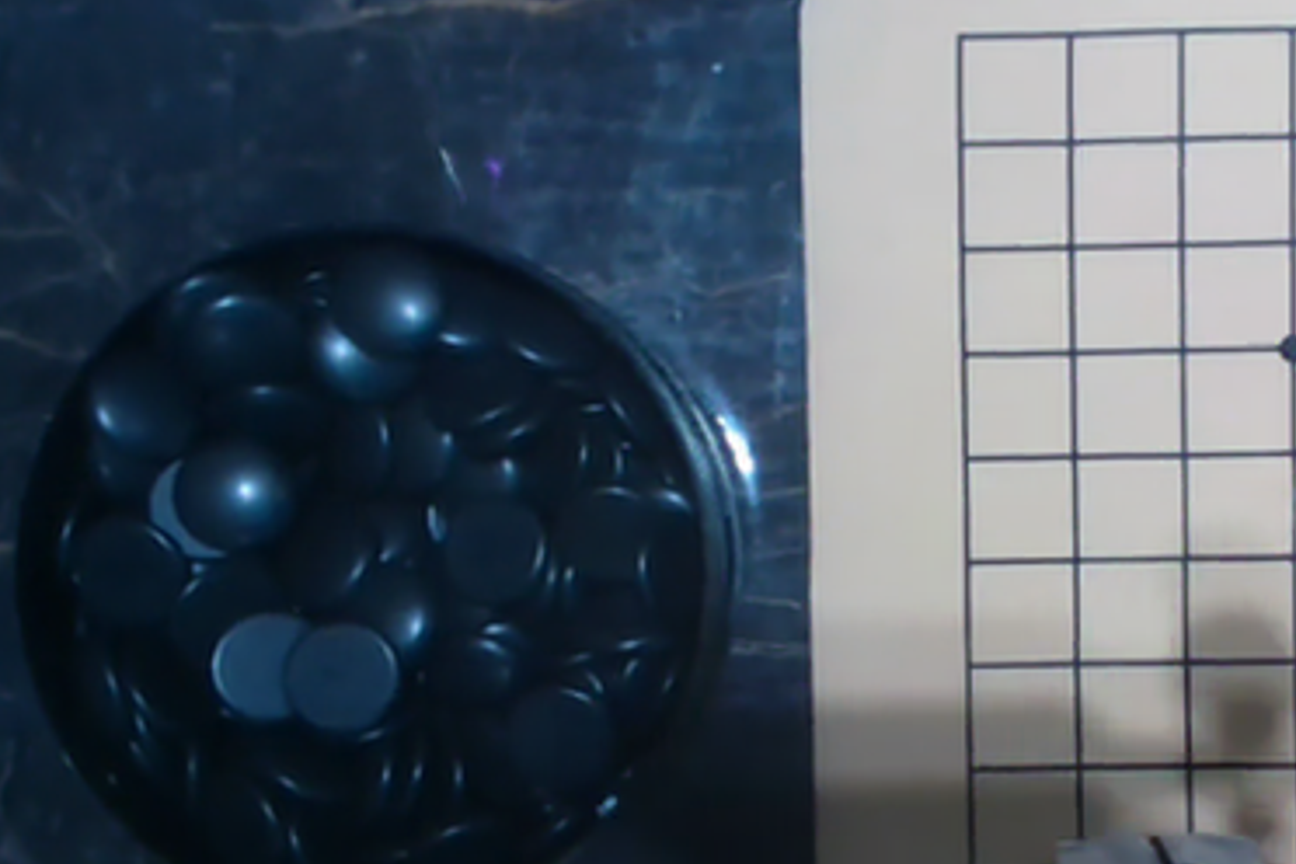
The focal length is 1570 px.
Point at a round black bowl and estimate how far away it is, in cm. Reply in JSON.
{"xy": [684, 461], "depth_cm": 29.7}
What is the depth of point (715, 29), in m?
0.34
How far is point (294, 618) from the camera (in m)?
0.30
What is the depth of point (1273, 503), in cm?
34.1
